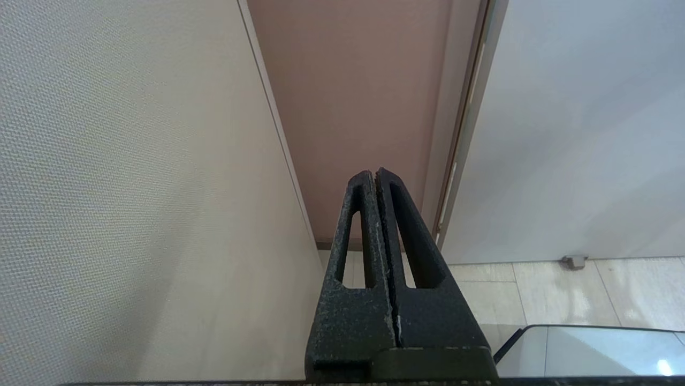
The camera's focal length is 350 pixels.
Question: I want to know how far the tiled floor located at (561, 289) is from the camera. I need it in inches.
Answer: roughly 29.9 inches

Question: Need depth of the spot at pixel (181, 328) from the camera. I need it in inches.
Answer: roughly 9.6 inches

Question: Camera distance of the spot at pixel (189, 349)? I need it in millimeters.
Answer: roughly 257 millimeters

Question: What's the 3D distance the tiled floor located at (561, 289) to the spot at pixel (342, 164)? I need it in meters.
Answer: roughly 0.560 meters

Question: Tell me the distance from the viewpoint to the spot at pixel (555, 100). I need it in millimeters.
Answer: roughly 471 millimeters

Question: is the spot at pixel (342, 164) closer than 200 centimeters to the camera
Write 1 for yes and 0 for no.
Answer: 1

